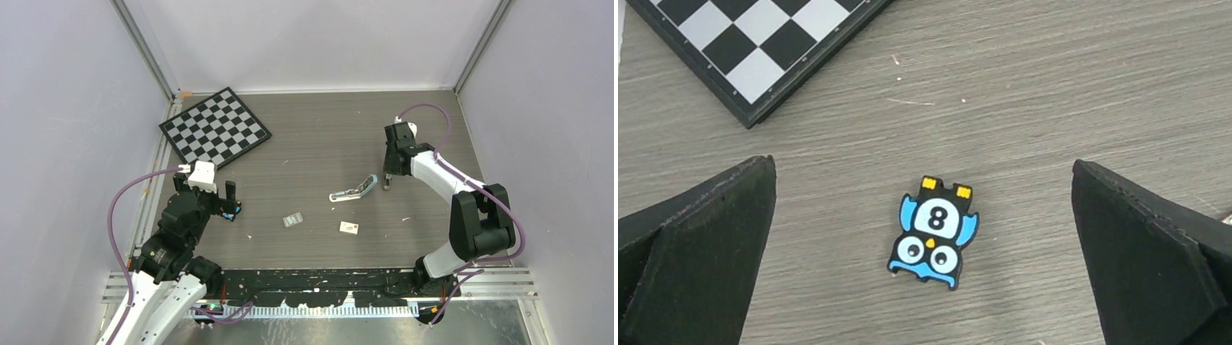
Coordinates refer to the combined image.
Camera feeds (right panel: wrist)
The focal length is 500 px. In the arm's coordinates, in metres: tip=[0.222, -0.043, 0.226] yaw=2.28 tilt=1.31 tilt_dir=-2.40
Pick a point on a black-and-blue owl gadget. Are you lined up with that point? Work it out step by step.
Black-and-blue owl gadget: pixel (933, 232)
Going straight down, the gripper lands at: (955, 260)
Error right in the picture ≈ -0.014 m
Error up in the picture ≈ 0.019 m
Picture right, in the arm's axes = (cos(yaw), sin(yaw)) = (cos(2.28), sin(2.28)) = (-0.651, 0.759)
Picture up, in the arm's axes = (-sin(yaw), cos(yaw)) = (-0.759, -0.651)
Move = error right × picture right + error up × picture up = -0.014 × (-0.651, 0.759) + 0.019 × (-0.759, -0.651) = (-0.005, -0.023) m
Goal = tip + move = (0.222, -0.043) + (-0.005, -0.023) = (0.217, -0.066) m
Distance to move = √((-0.005)² + (-0.023)²) = 0.024 m
Lined up (within 0.02 m)? 0.024 ≥ 0.02, so no
